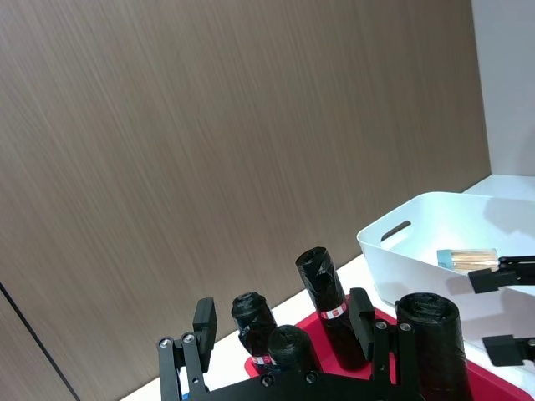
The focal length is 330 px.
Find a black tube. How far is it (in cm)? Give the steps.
Pixel: (314, 265)
Endpoints: (308, 250), (356, 368)
Size in the image = √((356 − 308)² + (368 − 250)²) = 127 px
Actual size ≈ 16.0 cm
Distance from the camera = focal length × actual size ÷ size in the image = 330 × 16.0 ÷ 127 = 41.6 cm
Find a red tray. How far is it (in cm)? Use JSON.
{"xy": [489, 388], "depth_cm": 28.9}
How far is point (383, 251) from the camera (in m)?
0.462
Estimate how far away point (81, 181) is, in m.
0.448
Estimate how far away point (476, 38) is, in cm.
74.1
